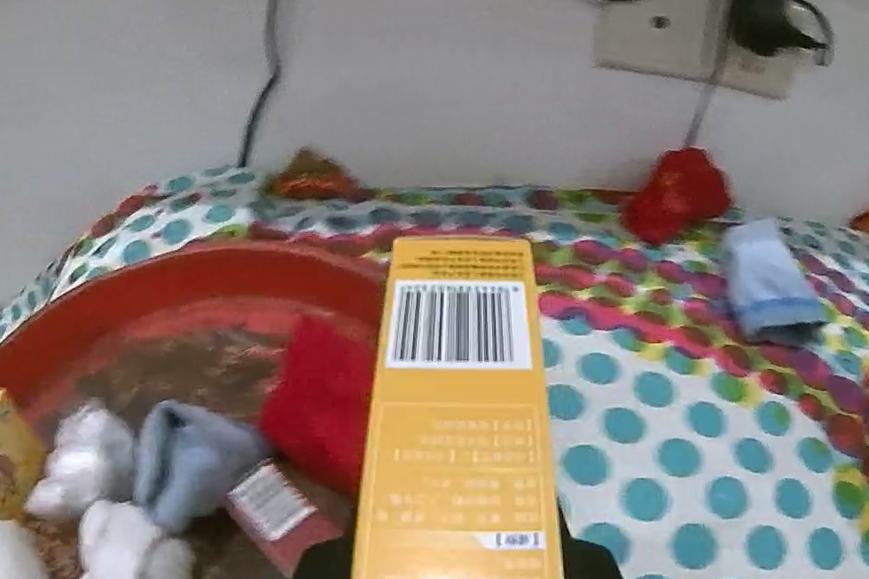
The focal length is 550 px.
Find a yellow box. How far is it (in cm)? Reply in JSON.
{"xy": [456, 578], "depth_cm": 7.1}
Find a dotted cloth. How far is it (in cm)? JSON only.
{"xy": [737, 478], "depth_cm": 25.0}
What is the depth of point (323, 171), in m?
0.43
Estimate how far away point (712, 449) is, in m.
0.26
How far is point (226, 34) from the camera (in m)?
0.35
